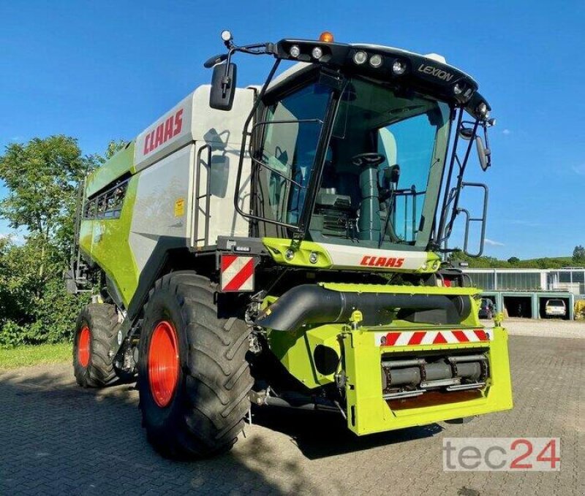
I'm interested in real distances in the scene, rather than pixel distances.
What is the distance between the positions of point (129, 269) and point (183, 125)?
2.16 metres

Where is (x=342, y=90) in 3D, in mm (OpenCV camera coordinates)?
(392, -1237, 3949)

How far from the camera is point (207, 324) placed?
390 cm

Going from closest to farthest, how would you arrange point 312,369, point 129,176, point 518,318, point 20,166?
point 312,369
point 129,176
point 20,166
point 518,318

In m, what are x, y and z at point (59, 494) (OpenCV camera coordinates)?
(-1.59, 1.68, 3.44)

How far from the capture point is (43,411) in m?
5.73

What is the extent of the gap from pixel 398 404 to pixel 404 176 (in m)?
2.15

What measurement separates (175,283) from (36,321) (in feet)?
33.8

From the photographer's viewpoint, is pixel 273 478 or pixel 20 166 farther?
pixel 20 166

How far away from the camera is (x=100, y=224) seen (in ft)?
25.1

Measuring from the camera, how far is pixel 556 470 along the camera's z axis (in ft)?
13.5

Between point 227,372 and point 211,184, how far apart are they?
176cm

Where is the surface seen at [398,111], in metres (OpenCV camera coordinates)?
(0.96, -1.25, 4.61)

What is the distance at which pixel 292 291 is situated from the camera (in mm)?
3742

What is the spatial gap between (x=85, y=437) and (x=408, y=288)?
3.30 meters

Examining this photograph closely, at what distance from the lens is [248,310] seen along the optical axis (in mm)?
4082

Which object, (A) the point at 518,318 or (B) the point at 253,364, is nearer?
(B) the point at 253,364

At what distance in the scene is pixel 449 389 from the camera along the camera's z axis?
12.9ft

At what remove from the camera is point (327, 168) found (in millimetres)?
4387

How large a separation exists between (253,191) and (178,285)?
42.4 inches

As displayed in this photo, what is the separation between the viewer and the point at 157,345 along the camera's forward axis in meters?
4.63

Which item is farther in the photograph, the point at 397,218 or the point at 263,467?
the point at 397,218

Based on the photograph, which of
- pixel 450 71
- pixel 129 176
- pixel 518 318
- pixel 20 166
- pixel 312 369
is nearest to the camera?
pixel 312 369
